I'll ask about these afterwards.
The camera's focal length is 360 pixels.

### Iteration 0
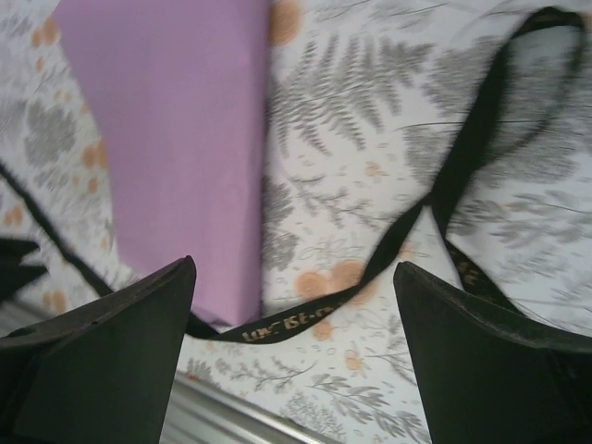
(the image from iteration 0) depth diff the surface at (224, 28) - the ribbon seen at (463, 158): 6 cm.
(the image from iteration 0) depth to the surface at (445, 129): 26 cm.

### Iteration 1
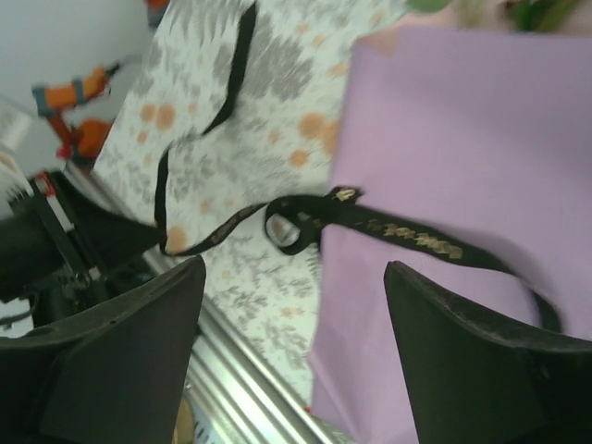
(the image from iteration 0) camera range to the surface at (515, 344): 7 cm.
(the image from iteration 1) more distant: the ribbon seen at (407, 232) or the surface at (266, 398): The surface at (266, 398).
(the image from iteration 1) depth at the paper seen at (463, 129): 30 cm.
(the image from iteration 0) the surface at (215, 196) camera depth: 33 cm.
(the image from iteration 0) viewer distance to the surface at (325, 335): 32 cm.
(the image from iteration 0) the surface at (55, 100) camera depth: 53 cm.
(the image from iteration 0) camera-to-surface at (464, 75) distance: 25 cm.
